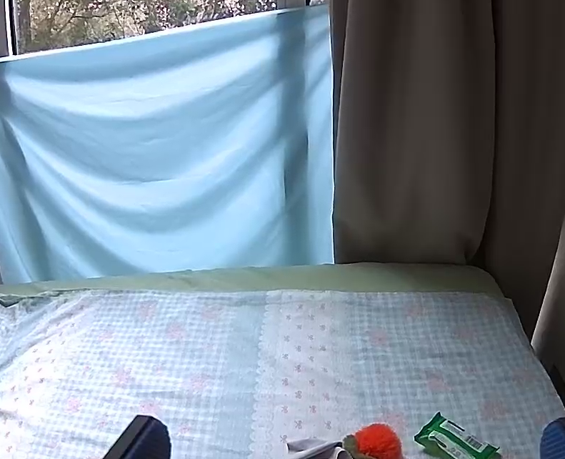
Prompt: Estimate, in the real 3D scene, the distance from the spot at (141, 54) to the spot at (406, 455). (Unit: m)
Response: ~1.150 m

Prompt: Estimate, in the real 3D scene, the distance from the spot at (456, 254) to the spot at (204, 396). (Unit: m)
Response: ~0.692 m

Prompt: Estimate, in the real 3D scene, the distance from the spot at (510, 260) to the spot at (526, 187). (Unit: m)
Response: ~0.201 m

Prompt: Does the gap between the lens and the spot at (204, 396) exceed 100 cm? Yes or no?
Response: no

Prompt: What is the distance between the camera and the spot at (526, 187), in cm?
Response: The spot at (526, 187) sits about 91.6 cm away.

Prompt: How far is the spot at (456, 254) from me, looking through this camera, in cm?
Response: About 103.8 cm.

